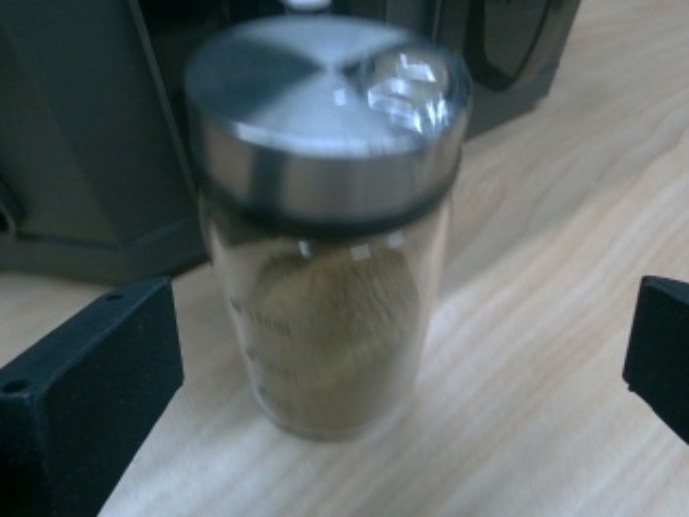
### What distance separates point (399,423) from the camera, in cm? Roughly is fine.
14 cm

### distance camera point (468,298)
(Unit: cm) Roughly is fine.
17 cm

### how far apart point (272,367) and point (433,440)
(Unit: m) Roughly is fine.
0.05 m

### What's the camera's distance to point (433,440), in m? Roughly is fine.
0.13 m

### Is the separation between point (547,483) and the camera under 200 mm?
yes

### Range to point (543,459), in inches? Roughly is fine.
5 in

